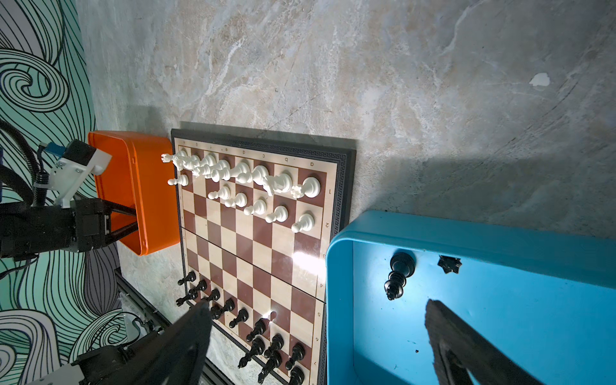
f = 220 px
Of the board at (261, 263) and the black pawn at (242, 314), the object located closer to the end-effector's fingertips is the board.
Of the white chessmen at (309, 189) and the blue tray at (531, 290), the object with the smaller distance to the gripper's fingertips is the white chessmen.
